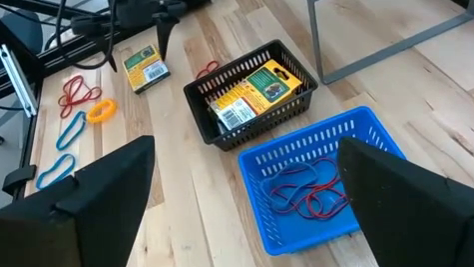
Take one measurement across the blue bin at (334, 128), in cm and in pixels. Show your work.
Physical size ≈ 11.3 cm
Edges: (306, 126), (346, 234)
Apparent size = sqrt((346 - 306)^2 + (234 - 126)^2) = 115 px
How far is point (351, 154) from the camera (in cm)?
9.7
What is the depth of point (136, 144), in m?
0.095
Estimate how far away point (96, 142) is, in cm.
53.3
